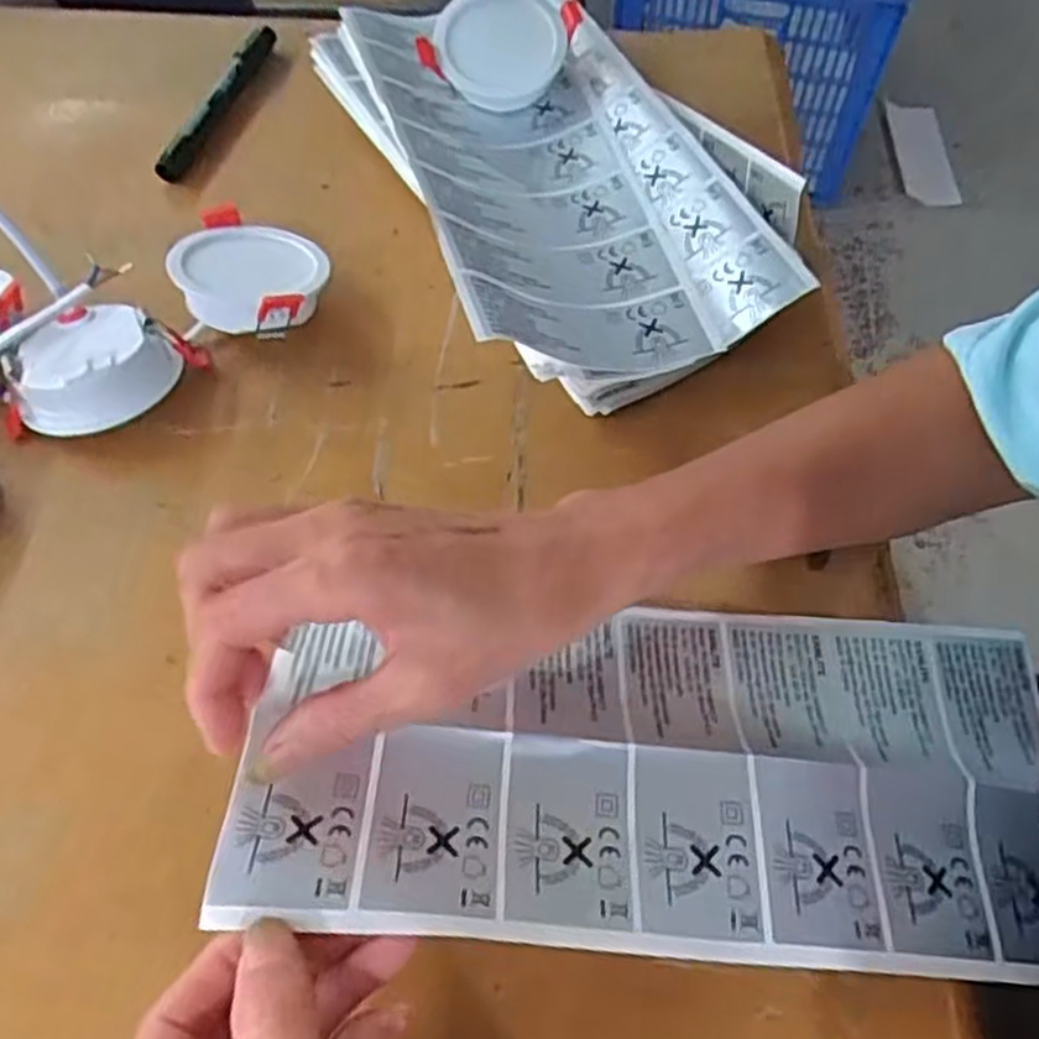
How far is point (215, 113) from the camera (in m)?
0.519
